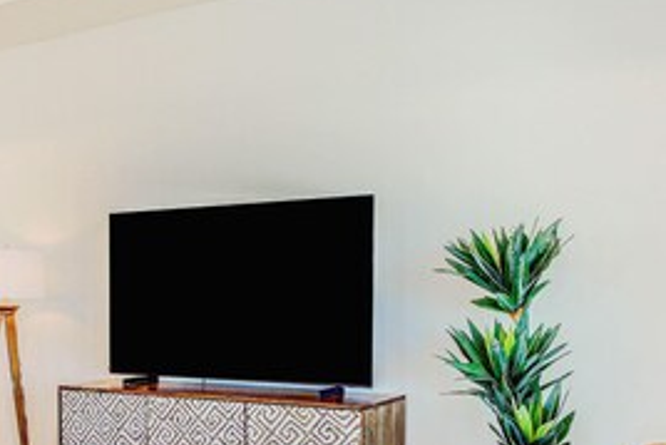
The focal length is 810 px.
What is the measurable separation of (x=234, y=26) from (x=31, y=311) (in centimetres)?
203

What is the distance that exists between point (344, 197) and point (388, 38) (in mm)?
741

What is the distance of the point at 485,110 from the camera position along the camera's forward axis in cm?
354

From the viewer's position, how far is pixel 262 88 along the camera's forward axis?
401cm

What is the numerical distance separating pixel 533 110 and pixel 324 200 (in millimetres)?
910

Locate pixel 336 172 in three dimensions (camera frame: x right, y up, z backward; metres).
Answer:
(0.00, 0.21, -3.80)

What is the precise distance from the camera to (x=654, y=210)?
3242mm

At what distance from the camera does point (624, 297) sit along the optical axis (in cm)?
324

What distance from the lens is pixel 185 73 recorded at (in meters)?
4.22

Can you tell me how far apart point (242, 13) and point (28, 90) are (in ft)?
4.85

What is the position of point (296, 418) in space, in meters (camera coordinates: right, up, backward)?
(-0.15, -0.80, -3.21)

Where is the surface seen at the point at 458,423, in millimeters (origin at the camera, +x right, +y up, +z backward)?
(529, -868, -3440)

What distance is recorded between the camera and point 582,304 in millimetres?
3301

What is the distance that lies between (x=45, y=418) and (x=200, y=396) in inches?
61.8

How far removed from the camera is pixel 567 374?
3.26 metres

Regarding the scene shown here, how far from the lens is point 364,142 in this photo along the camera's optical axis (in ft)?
12.3

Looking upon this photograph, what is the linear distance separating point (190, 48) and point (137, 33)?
365 mm

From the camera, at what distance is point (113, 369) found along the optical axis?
12.9 feet
